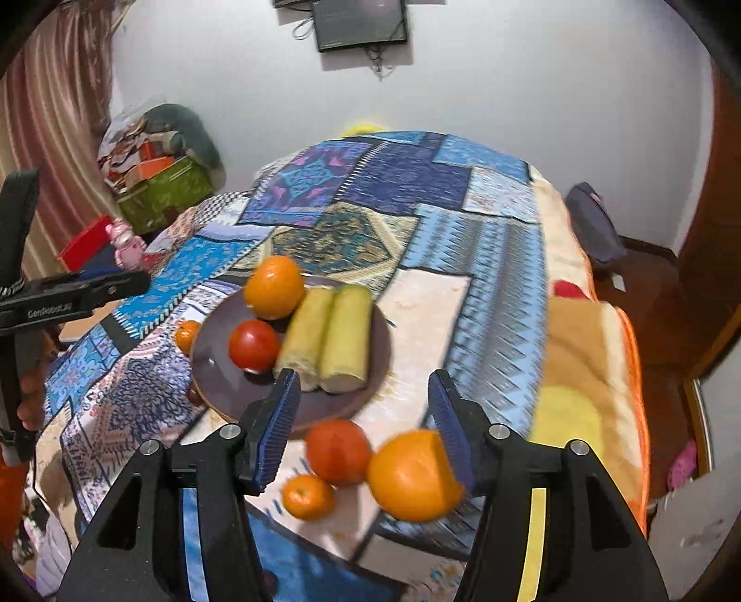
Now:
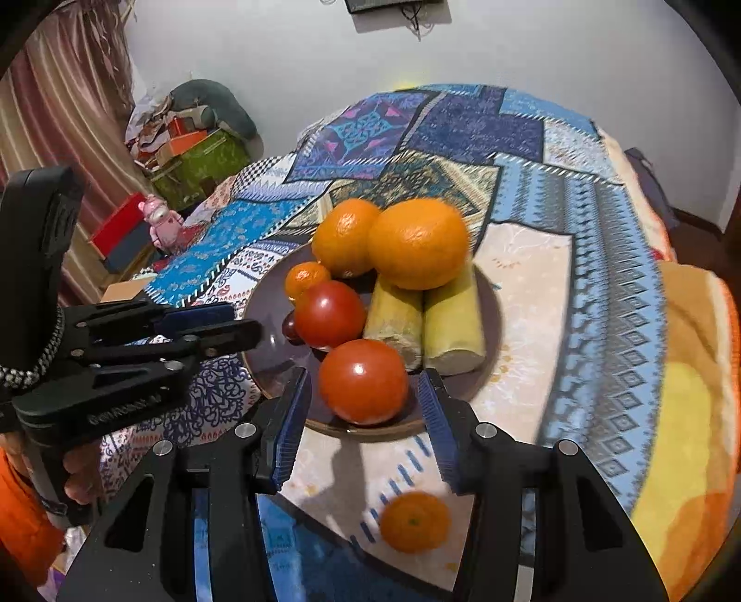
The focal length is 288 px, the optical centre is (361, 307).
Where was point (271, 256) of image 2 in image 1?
[218, 294]
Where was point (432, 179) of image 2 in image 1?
[357, 230]
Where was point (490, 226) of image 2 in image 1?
[399, 272]
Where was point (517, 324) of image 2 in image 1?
[404, 356]
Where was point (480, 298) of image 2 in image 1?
[371, 335]
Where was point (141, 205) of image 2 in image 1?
[109, 228]
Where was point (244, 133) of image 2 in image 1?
[209, 161]
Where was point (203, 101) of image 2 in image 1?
[173, 127]
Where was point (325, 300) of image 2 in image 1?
[250, 335]
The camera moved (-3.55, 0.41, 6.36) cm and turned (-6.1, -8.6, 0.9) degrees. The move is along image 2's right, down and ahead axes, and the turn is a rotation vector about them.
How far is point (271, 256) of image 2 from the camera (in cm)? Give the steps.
Same point in image 1: (218, 294)
Lens distortion: too large to triangulate
Depth by eye ≈ 28.4 cm
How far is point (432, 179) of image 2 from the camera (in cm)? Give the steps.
Same point in image 1: (357, 230)
Lens distortion: too large to triangulate
Depth by eye ≈ 30.8 cm
